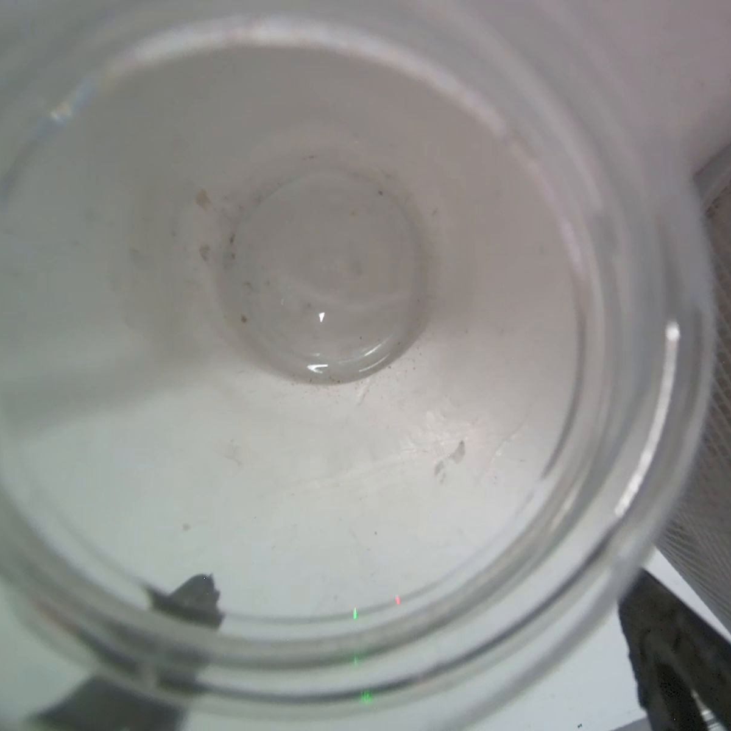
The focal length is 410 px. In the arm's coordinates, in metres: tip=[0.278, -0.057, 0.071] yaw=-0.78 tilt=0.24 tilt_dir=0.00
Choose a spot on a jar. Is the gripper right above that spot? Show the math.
Jar: pixel (278, 282)
Where the gripper would land: (391, 449)
Gap right in the image ≈ -0.035 m
Gap up in the image ≈ 0.060 m
Image right, in the arm's axes = (cos(yaw), sin(yaw)) = (cos(-0.78), sin(-0.78)) = (0.711, -0.703)
Image up, in the arm's axes = (-sin(yaw), cos(yaw)) = (0.703, 0.711)
Move = gap right * image right + gap up * image up = -0.035 * (0.711, -0.703) + 0.060 * (0.703, 0.711) = (0.017, 0.067) m
New position = tip + move = (0.278, -0.057) + (0.017, 0.067) = (0.295, 0.010) m
Distance to move = sqrt(0.017^2 + 0.067^2) = 0.069 m
Lined up (within 0.02 m)? 0.069 >= 0.02, so no
